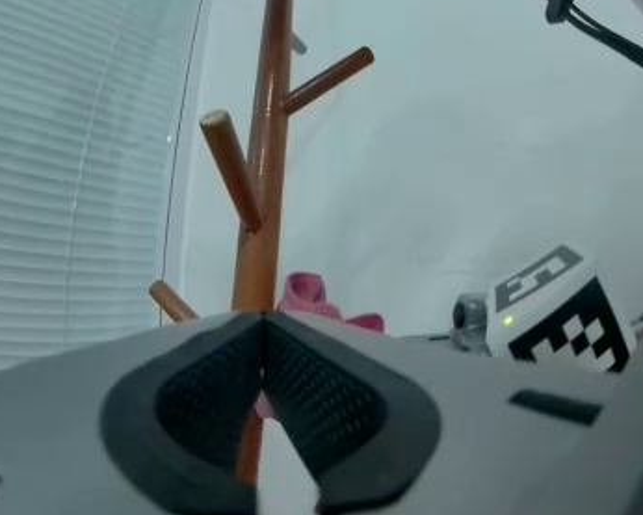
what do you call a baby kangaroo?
A joey
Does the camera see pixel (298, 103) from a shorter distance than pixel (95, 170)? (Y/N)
Y.
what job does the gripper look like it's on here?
Possibly hanging or fetching a pink cloth
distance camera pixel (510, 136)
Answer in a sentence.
As far as I can tell, pixel (510, 136) is 29.0 cm from the camera.
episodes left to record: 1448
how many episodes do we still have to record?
There are 1448 episodes left to record.
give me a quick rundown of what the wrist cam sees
Dark gripper fingertips are in the foreground, with a brown wooden stand with pegs rising behind them and something pink and fabric-like near it. White blinds cover the left side against a pale wall. On the right there's a white device with black and white marker patterns and a small yellow-green light.
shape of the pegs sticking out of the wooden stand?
Straight round rods
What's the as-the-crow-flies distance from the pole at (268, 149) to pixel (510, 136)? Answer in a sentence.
As the crow flies, the pole at (268, 149) to pixel (510, 136) is 30.2 cm.
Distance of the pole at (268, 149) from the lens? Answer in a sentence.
The scene depth at the pole at (268, 149) is 14.1 cm.
